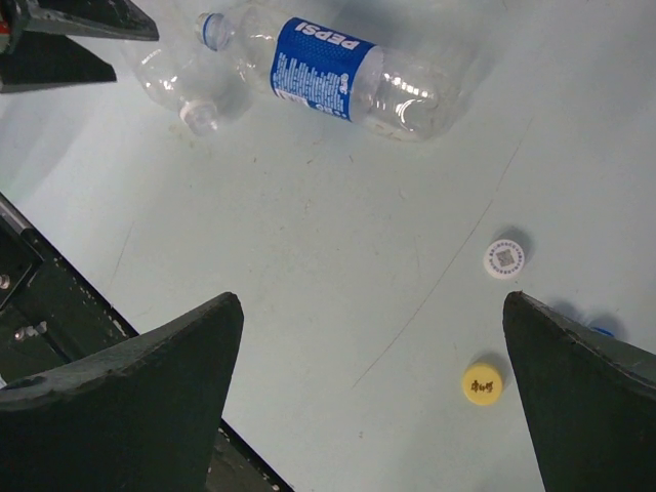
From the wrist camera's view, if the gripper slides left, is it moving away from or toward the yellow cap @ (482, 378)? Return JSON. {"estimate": "away from"}
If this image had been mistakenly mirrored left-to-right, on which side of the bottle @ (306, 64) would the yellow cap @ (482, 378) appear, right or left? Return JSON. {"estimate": "left"}
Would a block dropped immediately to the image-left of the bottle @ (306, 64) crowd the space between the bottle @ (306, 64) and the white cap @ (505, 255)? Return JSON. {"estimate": "no"}
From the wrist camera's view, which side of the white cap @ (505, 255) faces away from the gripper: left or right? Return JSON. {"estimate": "right"}
